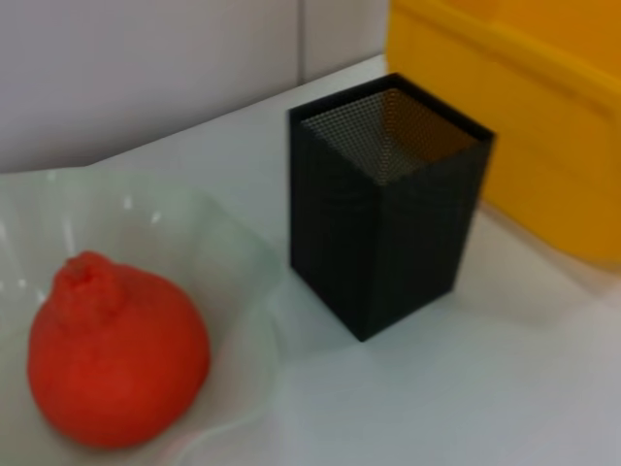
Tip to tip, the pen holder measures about 5in.
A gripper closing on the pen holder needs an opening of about 4in.
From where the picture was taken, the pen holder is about 13in away.
